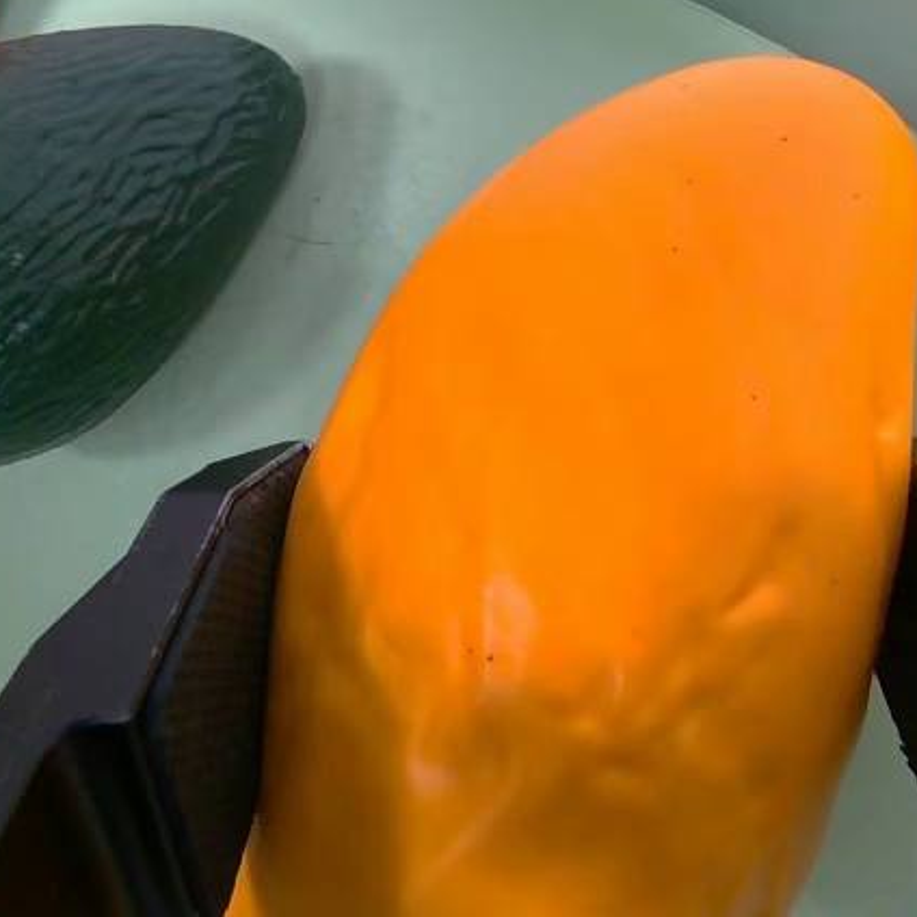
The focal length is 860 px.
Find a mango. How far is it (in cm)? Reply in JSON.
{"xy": [602, 509], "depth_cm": 6.5}
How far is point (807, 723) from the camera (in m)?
0.066
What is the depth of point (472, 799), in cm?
6.2
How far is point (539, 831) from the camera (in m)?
0.061
